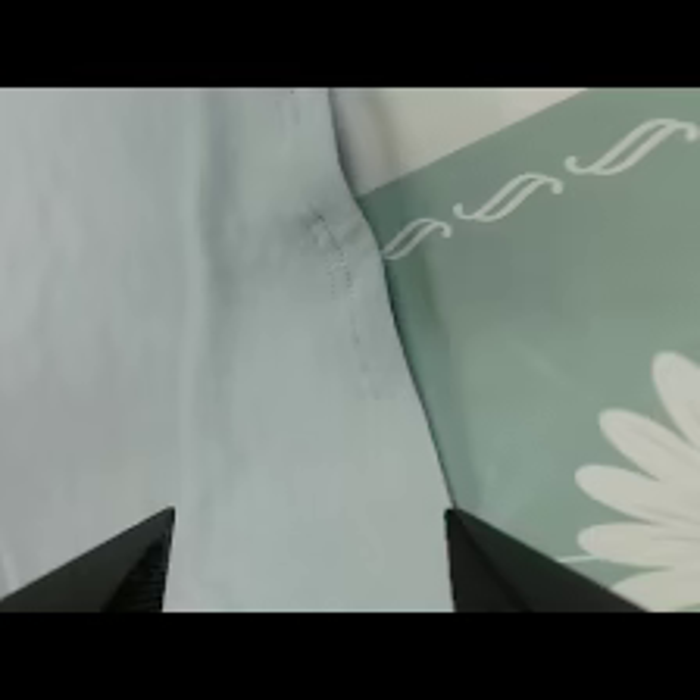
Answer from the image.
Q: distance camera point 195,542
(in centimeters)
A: Depth: 32.7cm.
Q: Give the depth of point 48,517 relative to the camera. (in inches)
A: Roughly 15.0in from the viewpoint.
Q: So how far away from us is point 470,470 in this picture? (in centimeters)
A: Depth: 24.7cm.
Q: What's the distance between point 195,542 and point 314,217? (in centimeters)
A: About 16.0cm.
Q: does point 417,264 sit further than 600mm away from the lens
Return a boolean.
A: false
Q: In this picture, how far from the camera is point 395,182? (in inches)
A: It's roughly 9.1in from the lens.
